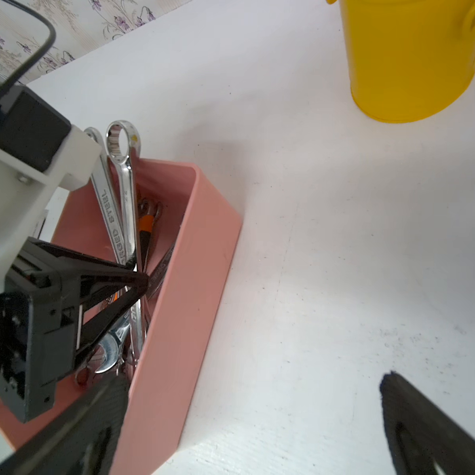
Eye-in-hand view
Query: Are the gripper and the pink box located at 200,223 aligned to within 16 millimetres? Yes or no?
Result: No.
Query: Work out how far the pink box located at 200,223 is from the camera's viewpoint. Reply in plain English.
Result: The pink box located at 200,223 sits about 204 millimetres away.
